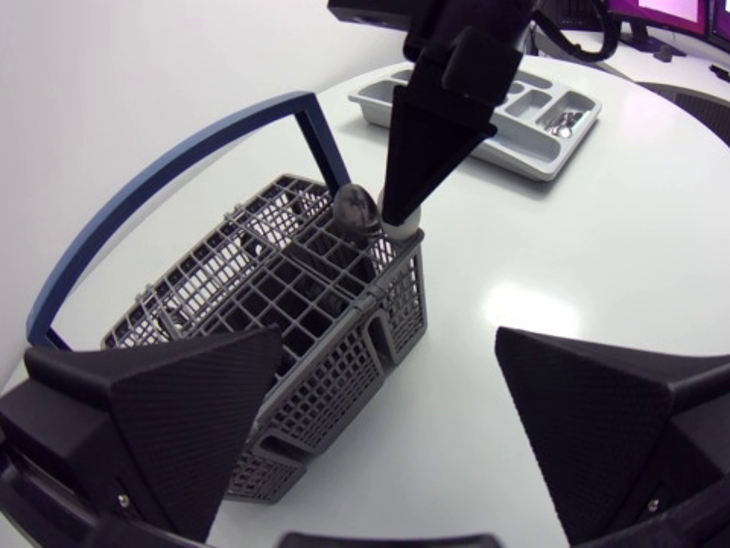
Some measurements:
- Check if the spot at pixel [241, 352] is closer to camera than the spot at pixel [634, 286]. Yes or no?
- yes
- Distance of the spot at pixel [199, 55] from the lens?
- The camera is 47.4 cm from the spot at pixel [199, 55].
- Looking from the camera, how much further away is the spot at pixel [463, 184] than the spot at pixel [596, 245]?
- The spot at pixel [463, 184] is 9.9 cm farther back.
- what depth is the spot at pixel [260, 49] at
- Close to 55.9 cm.
- Could you estimate how far the spot at pixel [434, 162] is from the camera?
- Around 14.7 cm.
- How far would I have to move to get from the spot at pixel [260, 49] to the spot at pixel [434, 162] in a straight line?
- That's roughly 61.9 cm.
